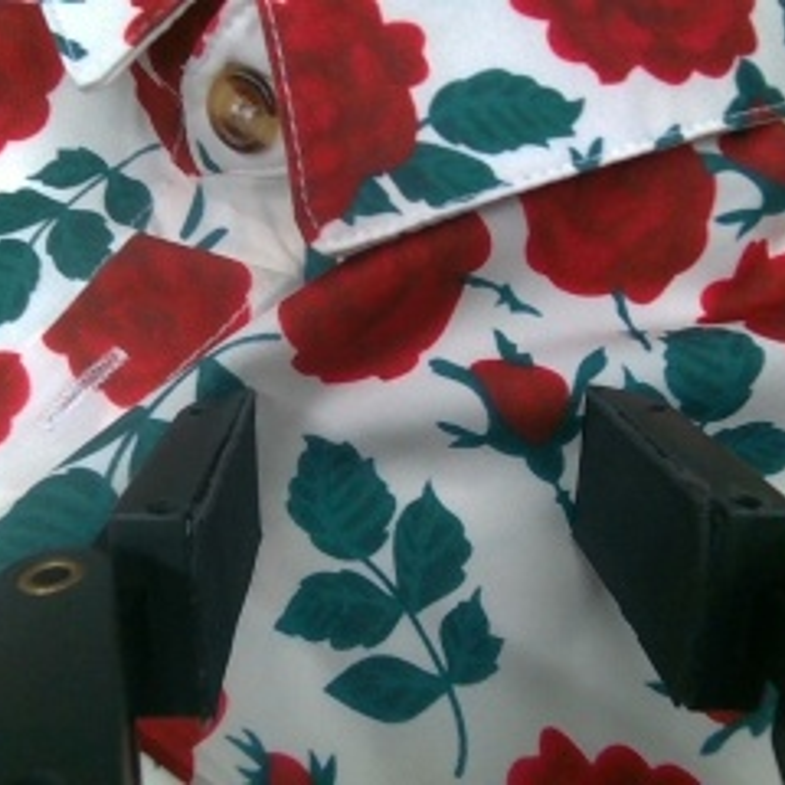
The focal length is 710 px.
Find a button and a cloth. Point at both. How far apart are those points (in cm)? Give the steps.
Button: at (243, 112), depth ≈ 10.8 cm
Cloth: at (60, 217), depth ≈ 12.3 cm
Offset across the image ≈ 3.6 cm
Depth offset = 12.3 - 10.8 = 1.5 cm
Distance = sqrt(offset across the image^2 + depth offset^2) = sqrt(3.6^2 + 1.5^2) = 3.9 cm
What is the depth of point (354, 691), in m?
0.102
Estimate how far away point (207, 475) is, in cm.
7.3
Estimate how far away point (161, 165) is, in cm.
12.3
